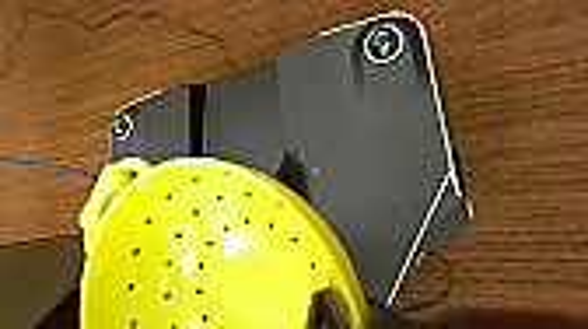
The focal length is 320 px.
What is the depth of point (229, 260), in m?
0.15
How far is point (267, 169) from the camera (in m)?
0.54
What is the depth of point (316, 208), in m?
0.46
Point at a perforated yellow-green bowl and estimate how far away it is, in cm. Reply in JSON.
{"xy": [215, 250], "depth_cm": 14.9}
